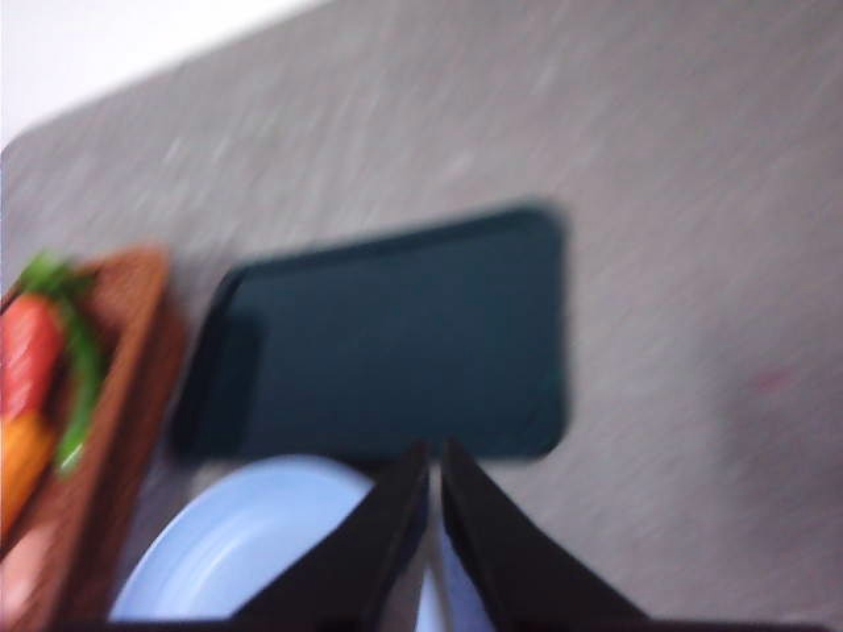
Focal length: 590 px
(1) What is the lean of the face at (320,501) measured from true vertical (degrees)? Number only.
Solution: 51
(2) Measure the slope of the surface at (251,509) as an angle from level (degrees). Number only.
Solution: 37
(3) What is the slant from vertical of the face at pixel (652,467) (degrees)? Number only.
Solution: 90
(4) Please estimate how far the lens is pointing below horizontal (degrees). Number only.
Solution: 48
